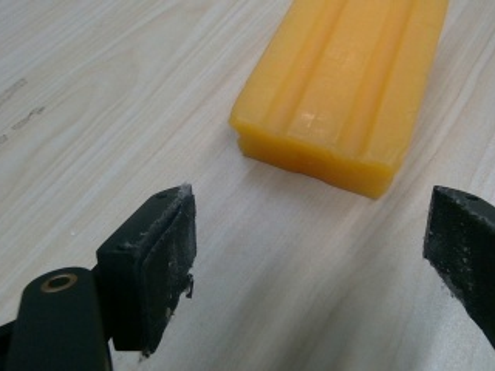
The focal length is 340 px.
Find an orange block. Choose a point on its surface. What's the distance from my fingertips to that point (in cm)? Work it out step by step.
Where the fingertips would meet: at (310, 207), depth ≈ 11.4 cm
Orange block: at (344, 81), depth ≈ 14.0 cm
Forward = object depth - fingertip depth = 14.0 - 11.4 = 2.6 cm
Right of the fingertips ≈ 1.6 cm
Down from the fingertips ≈ -5.1 cm
Total distance = sqrt(forward^2 + right^2 + down^2) = sqrt(2.6^2 + 1.6^2 + (-5.1)^2) = 5.9 cm
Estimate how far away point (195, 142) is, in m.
0.168
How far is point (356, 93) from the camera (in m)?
0.137
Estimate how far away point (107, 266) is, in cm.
6.5
